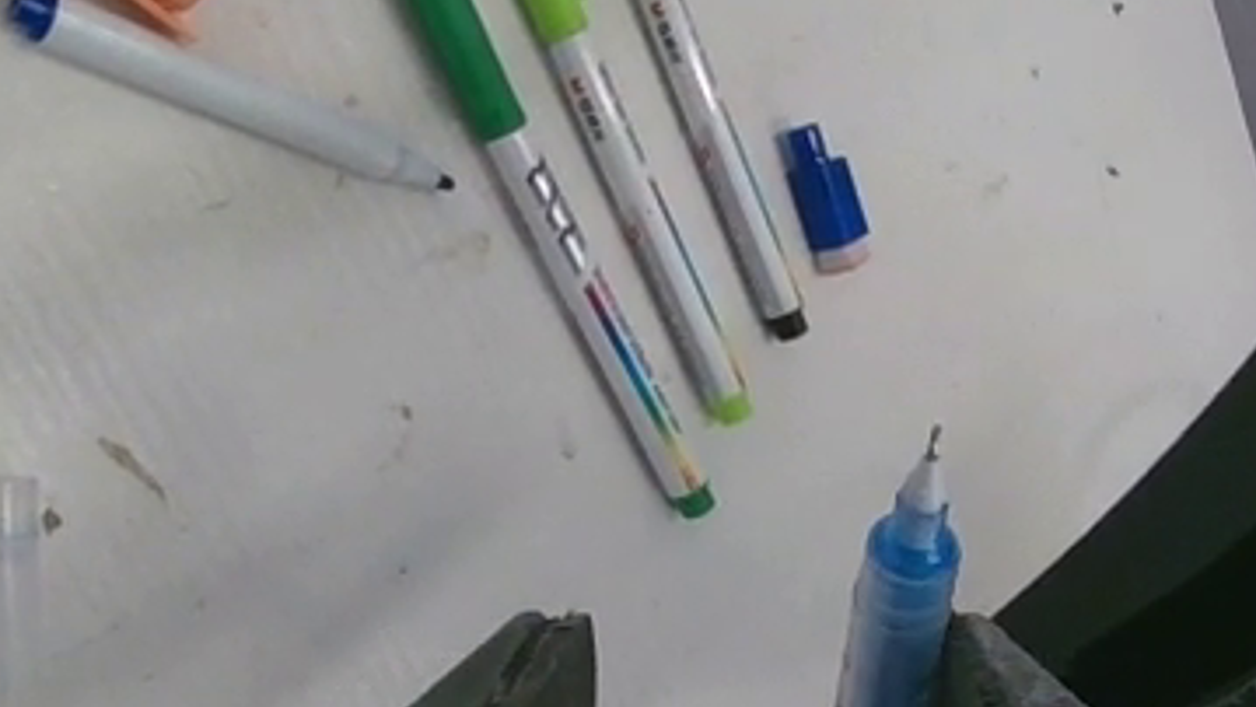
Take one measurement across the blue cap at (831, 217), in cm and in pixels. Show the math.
Actual size ≈ 4.0 cm
Opposite edges: (803, 125), (848, 269)
Size in the image = √((848 - 803)² + (269 - 125)²) = 151 px
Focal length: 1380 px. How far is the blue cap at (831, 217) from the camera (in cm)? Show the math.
Distance from the camera = focal length × actual size / size in the image = 1380 × 4.0 / 151 = 36.6 cm
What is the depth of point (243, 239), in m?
0.256
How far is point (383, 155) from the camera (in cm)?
27.1
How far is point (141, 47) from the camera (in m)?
0.235
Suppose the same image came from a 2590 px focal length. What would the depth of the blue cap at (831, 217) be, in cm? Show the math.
Distance from the camera = focal length × actual size / size in the image = 2590 × 4.0 / 151 = 68.6 cm
